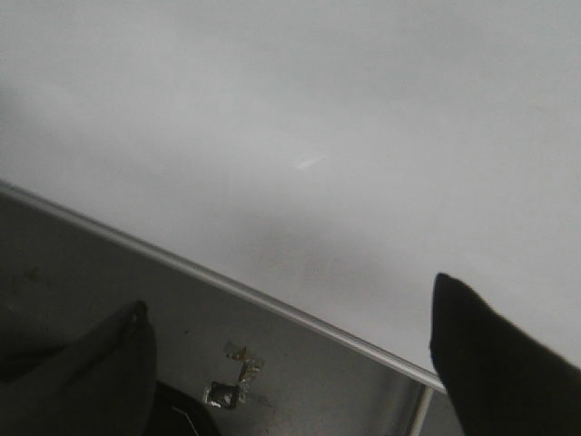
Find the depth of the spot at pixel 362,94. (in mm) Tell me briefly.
Close to 268 mm.
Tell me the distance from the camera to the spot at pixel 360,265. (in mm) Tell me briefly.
Close to 352 mm.
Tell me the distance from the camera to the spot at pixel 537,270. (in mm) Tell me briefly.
300 mm.
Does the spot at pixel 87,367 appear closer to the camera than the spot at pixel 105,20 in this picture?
Yes
